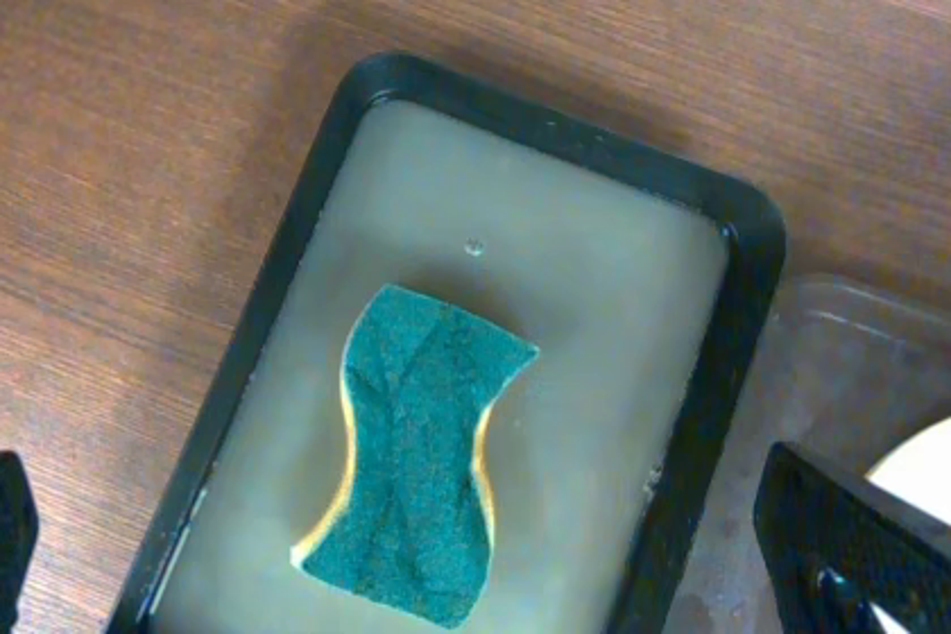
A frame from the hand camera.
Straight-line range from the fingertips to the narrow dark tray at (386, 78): 243 millimetres.
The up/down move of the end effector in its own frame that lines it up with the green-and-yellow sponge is 154 millimetres down.
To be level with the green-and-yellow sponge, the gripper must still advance 125 millimetres.
